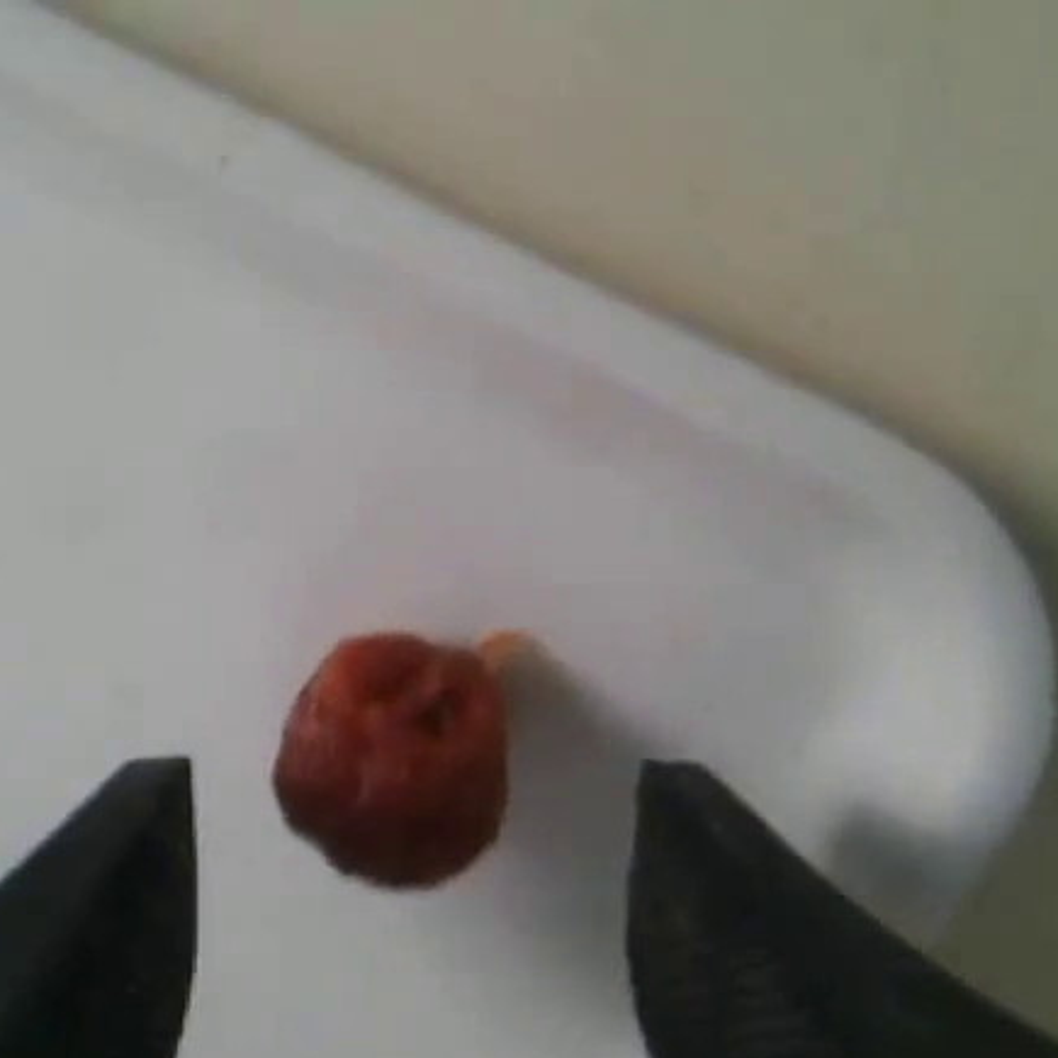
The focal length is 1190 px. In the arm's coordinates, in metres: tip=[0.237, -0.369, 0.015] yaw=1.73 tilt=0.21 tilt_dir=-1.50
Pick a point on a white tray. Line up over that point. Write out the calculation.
White tray: pixel (66, 402)
Going straight down, the gripper lands at: (437, 818)
Offset right in the image ≈ -0.049 m
Offset up in the image ≈ 0.037 m
Image right, in the arm's axes = (cos(yaw), sin(yaw)) = (cos(1.73), sin(1.73)) = (-0.159, 0.987)
Image up, in the arm's axes = (-sin(yaw), cos(yaw)) = (-0.987, -0.159)
Move = offset right · image right + offset up · image up = -0.049 · (-0.159, 0.987) + 0.037 · (-0.987, -0.159) = (-0.029, -0.054) m
Goal = tip + move = (0.237, -0.369) + (-0.029, -0.054) = (0.208, -0.423) m
Length of the move = √((-0.029)² + (-0.054)²) = 0.061 m
Already lined up (within 0.02 m)? 0.061 ≥ 0.02, so no
